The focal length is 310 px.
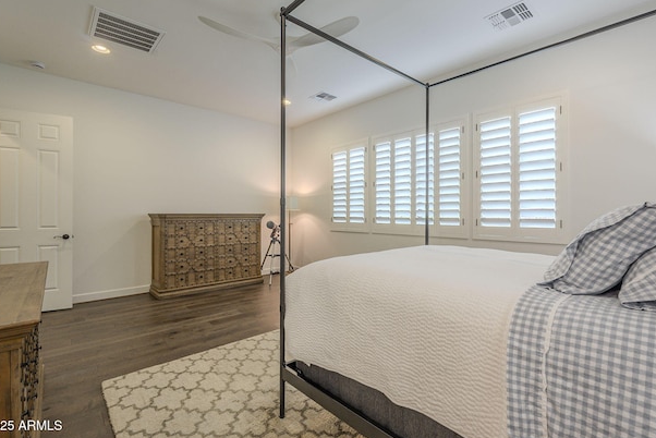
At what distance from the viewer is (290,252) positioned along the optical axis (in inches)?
238

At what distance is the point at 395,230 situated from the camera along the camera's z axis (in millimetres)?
4135

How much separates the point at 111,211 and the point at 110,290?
1051 mm

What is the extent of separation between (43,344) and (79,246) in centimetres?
161

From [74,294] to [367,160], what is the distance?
4.19 metres

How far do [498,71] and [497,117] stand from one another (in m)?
0.48

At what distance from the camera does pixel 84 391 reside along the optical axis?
6.77 ft

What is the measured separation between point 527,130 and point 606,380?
2728mm

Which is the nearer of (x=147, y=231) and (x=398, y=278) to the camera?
(x=398, y=278)

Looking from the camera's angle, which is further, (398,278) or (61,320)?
(61,320)

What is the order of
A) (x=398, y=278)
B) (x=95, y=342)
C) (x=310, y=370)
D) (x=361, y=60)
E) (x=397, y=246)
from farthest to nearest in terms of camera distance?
1. (x=397, y=246)
2. (x=361, y=60)
3. (x=95, y=342)
4. (x=310, y=370)
5. (x=398, y=278)

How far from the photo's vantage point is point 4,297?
1.23 metres

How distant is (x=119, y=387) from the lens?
210 cm

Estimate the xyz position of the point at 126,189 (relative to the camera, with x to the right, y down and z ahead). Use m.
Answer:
(-2.77, -0.42, 4.32)

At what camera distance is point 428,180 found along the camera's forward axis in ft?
11.4

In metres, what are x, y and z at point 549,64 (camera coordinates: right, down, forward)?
(2.04, -1.42, 2.80)

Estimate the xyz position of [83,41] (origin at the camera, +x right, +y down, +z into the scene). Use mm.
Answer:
(-2350, -1705, 2993)

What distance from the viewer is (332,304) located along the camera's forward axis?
4.98 feet

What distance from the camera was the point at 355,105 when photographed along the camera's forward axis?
4.72m

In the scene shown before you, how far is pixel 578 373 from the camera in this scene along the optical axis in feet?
2.75

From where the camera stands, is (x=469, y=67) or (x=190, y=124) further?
(x=190, y=124)

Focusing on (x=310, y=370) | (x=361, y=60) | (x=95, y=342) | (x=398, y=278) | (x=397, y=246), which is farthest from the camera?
(x=397, y=246)

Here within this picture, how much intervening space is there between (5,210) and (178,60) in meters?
2.48
